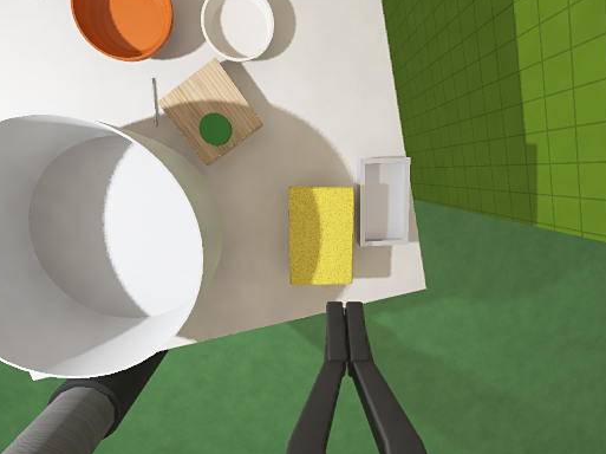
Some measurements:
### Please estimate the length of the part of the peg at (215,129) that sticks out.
0.8 cm

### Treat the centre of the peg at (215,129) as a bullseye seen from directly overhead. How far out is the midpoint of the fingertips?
13.6 cm

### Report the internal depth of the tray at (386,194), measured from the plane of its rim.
1.4 cm

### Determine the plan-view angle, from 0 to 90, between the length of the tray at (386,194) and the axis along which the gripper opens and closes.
89°

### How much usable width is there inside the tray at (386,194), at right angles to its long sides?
4.8 cm

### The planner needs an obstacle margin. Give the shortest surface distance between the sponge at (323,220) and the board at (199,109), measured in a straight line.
7.6 cm

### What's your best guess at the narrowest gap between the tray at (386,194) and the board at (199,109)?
11.9 cm

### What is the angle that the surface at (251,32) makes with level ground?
0°

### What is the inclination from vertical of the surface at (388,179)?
90°

